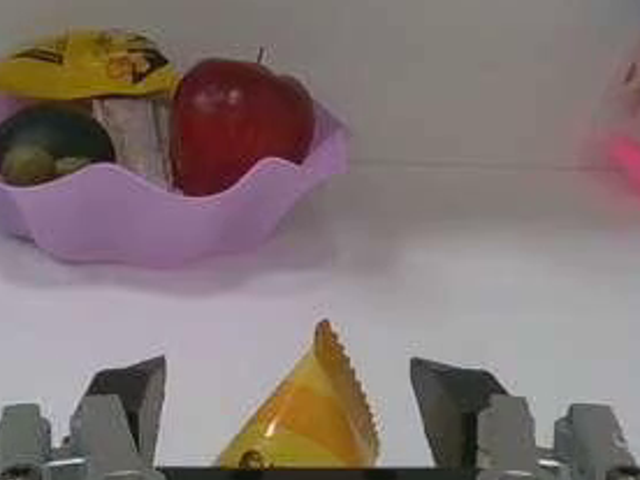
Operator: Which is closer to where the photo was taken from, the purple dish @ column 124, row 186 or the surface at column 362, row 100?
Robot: purple dish @ column 124, row 186
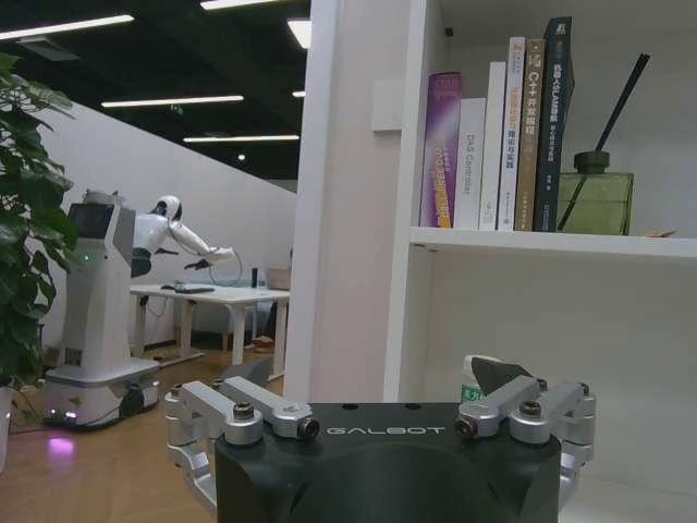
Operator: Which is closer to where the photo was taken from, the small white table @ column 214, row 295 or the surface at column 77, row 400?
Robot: surface at column 77, row 400
